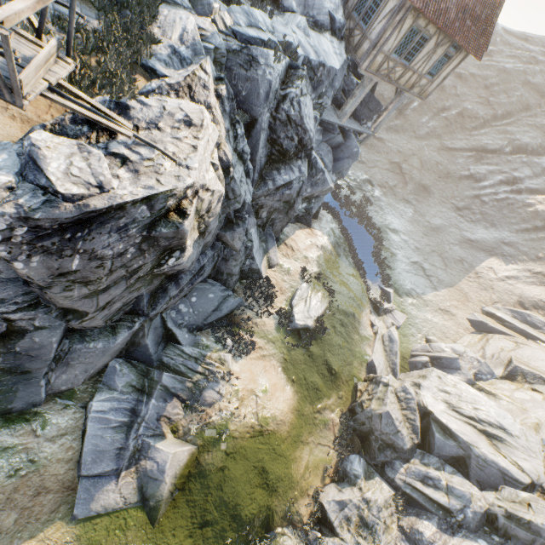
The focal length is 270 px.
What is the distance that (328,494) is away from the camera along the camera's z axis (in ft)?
37.6

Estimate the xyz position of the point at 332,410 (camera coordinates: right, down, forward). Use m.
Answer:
(3.07, 7.03, 13.92)

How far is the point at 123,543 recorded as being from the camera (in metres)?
7.49

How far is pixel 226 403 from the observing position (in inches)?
409

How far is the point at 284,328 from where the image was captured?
1412 cm

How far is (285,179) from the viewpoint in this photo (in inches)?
480

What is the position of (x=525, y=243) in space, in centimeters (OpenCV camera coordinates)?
(2709, -305, 2914)

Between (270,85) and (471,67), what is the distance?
4640cm

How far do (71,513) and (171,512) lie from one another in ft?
8.79

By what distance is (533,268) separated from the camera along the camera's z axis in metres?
27.8

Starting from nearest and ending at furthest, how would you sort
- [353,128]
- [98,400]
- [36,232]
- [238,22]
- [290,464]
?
[36,232] → [98,400] → [238,22] → [290,464] → [353,128]

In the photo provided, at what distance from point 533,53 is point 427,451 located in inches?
2407

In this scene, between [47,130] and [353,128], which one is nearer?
[47,130]

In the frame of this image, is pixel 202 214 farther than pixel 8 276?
Yes

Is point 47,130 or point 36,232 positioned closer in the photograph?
point 36,232

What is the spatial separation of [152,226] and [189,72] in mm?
3857

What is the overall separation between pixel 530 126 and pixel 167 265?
51.0 m

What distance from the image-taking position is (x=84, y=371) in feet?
24.2

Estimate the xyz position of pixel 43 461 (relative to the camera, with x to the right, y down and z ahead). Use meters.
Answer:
(-5.99, 4.96, 7.14)

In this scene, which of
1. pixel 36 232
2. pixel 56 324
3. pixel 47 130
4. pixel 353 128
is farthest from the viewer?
pixel 353 128

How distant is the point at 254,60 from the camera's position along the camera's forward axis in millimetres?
8781

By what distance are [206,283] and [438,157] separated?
34.8m

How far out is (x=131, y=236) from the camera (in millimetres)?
4598
